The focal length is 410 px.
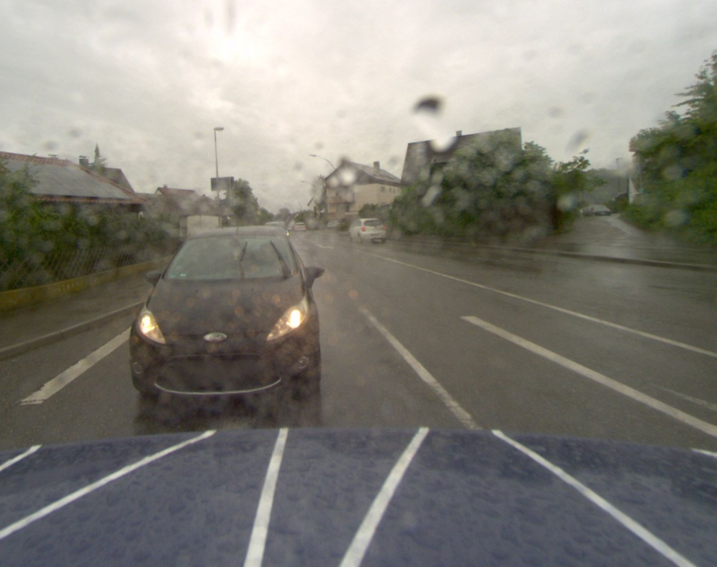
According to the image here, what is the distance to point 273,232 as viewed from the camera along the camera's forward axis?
75.6 feet

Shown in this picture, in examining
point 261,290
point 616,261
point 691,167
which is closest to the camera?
point 261,290

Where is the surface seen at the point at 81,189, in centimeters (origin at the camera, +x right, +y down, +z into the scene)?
(-1249, -410, 1638)

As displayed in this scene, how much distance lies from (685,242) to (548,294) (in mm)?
10320

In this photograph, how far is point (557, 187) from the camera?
22.2 meters

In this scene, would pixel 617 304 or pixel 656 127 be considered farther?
pixel 656 127

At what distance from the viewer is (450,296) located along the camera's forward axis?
899 centimetres

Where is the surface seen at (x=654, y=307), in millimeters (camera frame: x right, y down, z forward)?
(4781, 297, 8043)

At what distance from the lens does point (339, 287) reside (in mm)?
9743

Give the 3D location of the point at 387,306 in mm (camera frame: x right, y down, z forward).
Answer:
(446, 372, 8066)

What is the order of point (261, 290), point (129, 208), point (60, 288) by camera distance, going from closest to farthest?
point (261, 290), point (60, 288), point (129, 208)

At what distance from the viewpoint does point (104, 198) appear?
16.6m

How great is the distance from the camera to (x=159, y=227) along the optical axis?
13.6 metres

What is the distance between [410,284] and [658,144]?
21.0 meters

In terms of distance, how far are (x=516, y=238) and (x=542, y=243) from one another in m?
1.95

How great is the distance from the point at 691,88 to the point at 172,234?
23.0m

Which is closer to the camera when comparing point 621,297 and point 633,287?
point 621,297

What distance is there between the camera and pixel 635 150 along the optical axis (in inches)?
938

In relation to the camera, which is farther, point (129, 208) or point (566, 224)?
point (566, 224)

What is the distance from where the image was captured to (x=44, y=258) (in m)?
7.56

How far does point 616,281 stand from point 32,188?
14.9 m

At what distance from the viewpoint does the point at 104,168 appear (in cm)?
3862

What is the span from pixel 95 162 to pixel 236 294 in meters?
45.6
